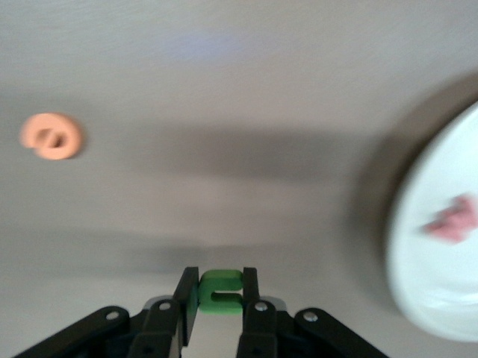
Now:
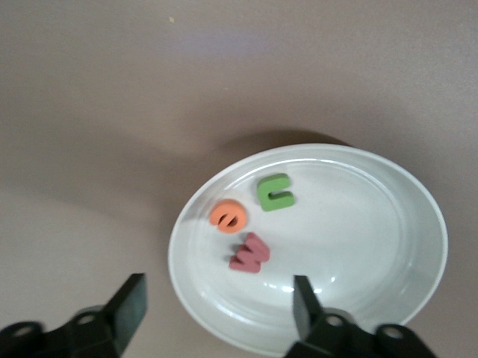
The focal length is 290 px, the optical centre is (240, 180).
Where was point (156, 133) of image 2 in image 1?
[349, 112]
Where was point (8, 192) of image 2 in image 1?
[173, 234]
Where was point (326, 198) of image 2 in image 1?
out of view
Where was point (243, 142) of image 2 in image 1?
[443, 98]
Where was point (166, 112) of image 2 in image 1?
[361, 84]
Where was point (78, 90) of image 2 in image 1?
[261, 84]
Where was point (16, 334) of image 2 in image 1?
on the gripper
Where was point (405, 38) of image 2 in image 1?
out of view
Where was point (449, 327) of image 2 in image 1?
out of view
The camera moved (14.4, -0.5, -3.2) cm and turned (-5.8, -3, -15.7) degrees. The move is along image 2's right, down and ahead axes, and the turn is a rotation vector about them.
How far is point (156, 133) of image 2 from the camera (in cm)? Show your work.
Same point in image 1: (349, 112)
Lens distortion: small
Without the rotation = (349, 112) rotated by (5.8, 3, 15.7) degrees = (389, 115)
Shift in x = 389 - 156 = 233 px
Pixels from centre = 389 - 240 = 149 px
Depth = (focal length * move right - pixels from centre * move ahead) / shift = (290 * 14.4 - 149 * (-3.2)) / 233 = (4176 - (-476.8)) / 233 = 4652.8 / 233 = 20.0 cm
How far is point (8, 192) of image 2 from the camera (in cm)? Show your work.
Same point in image 1: (173, 234)
Lens distortion: small
Without the rotation = (173, 234) rotated by (5.8, 3, 15.7) degrees = (181, 186)
Shift in x = 181 - 8 = 173 px
Pixels from centre = 181 - 240 = -59 px
Depth = (focal length * move right - pixels from centre * move ahead) / shift = (290 * 14.4 - (-59) * (-3.2)) / 173 = (4176 - 188.8) / 173 = 3987.2 / 173 = 23.0 cm
